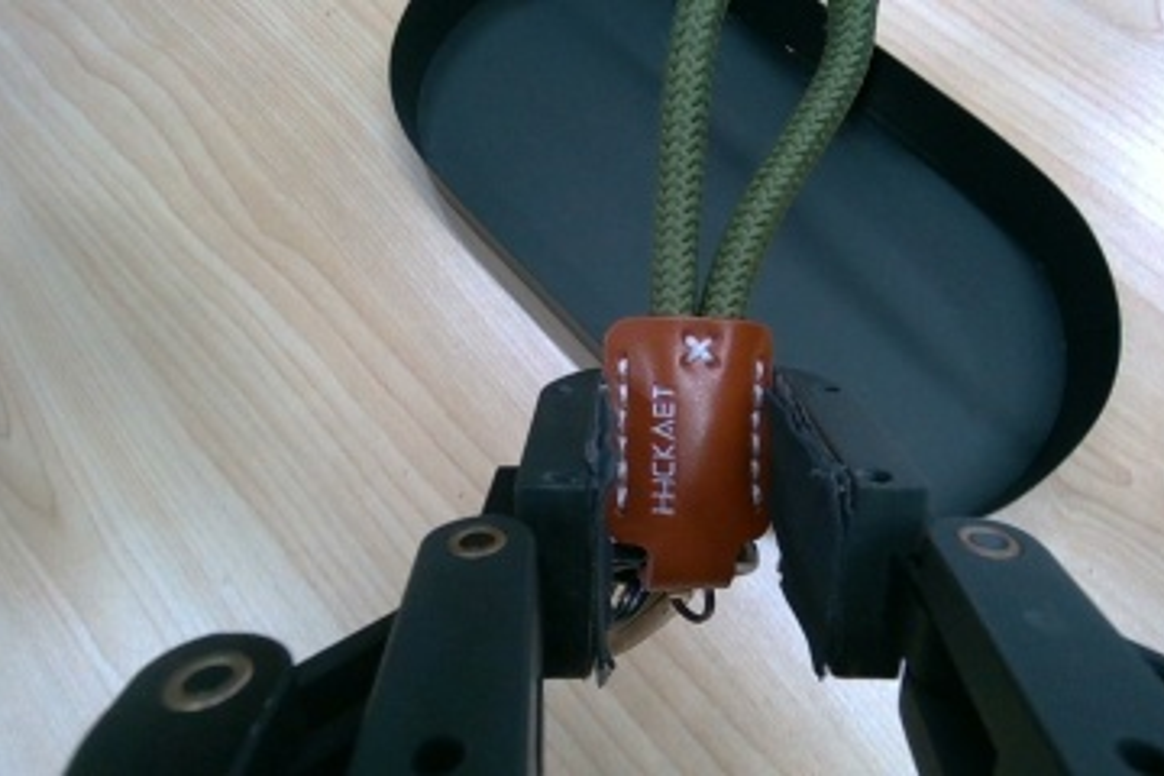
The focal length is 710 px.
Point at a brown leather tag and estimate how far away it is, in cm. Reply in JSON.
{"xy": [683, 363], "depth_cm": 9.6}
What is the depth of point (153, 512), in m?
0.25
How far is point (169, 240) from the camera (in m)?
0.29
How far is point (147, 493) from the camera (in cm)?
25.6
